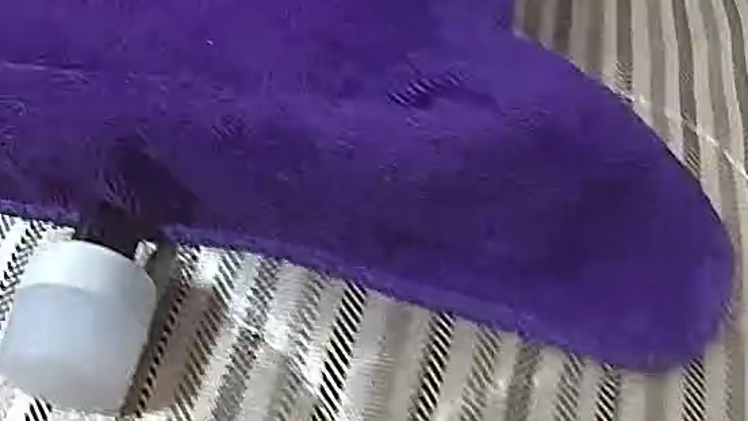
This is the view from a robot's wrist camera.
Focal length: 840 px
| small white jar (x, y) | column 77, row 322 |
